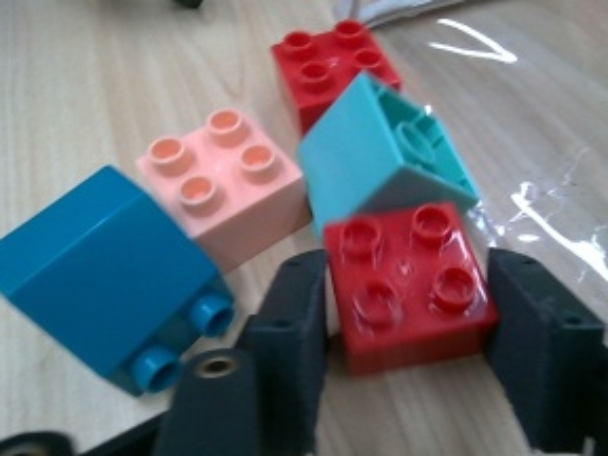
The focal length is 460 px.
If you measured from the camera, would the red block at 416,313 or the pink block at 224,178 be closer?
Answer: The red block.
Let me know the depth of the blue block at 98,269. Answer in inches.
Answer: 3.5 in.
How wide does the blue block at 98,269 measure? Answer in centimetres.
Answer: 4.0 cm.
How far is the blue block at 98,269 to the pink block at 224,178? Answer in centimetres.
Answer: 3.5 cm.
